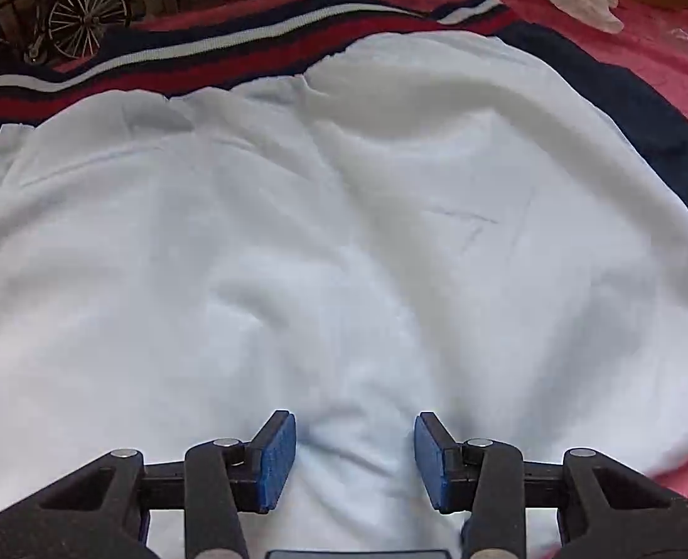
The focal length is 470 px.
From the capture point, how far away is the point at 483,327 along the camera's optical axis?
0.520 feet

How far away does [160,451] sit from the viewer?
13.7cm

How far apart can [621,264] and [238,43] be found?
0.213m

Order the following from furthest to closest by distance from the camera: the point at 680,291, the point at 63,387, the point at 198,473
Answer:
the point at 680,291
the point at 63,387
the point at 198,473

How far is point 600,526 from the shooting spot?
0.194 feet

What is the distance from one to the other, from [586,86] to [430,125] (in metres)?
0.110

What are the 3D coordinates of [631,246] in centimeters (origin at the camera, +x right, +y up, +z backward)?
(12.3, 1.6, -17.4)

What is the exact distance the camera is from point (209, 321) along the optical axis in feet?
0.536

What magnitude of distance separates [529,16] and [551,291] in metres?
0.266

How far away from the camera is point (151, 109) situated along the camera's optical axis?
0.202m

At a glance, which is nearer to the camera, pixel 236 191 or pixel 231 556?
pixel 231 556

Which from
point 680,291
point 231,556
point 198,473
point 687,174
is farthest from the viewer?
point 687,174

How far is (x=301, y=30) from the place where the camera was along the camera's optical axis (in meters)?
0.220

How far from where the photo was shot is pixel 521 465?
0.086 meters

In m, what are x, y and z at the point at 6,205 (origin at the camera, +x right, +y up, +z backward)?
(-0.152, 0.036, -0.170)

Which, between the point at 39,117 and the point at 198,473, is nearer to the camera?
the point at 198,473

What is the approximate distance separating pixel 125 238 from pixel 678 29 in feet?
1.709

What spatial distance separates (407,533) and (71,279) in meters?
0.155

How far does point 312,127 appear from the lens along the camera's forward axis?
0.664 ft

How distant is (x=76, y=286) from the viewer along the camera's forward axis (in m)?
0.163

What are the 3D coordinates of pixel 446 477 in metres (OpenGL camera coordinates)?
(0.022, -0.043, -0.094)

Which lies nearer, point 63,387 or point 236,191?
point 63,387

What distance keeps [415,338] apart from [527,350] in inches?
1.59
